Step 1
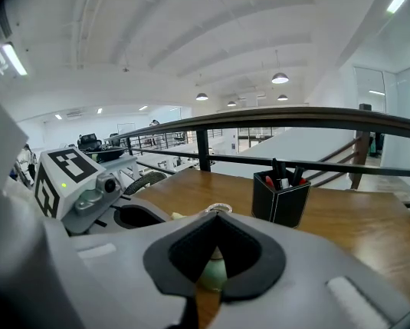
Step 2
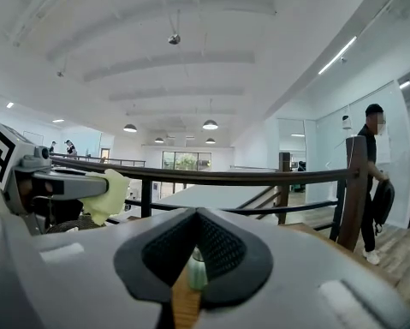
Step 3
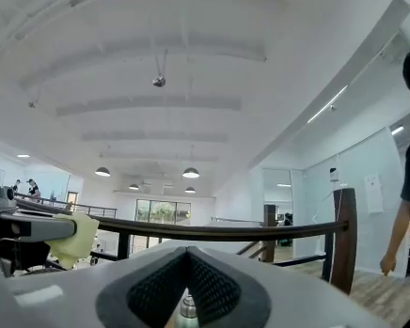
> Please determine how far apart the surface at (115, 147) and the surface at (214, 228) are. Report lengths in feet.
18.2 feet
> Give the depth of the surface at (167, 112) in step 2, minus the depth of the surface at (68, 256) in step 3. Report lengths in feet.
16.5 feet
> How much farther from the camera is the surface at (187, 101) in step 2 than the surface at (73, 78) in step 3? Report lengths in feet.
7.6 feet
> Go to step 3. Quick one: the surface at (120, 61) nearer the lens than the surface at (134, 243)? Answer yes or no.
yes
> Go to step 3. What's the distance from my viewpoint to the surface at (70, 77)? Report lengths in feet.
7.2 feet
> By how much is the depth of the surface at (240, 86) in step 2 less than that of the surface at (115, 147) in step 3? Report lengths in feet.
3.6 feet
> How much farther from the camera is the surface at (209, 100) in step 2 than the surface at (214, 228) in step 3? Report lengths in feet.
12.4 feet
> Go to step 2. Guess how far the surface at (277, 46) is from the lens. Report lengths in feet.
5.1 feet
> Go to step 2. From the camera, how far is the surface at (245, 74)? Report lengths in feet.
10.3 feet
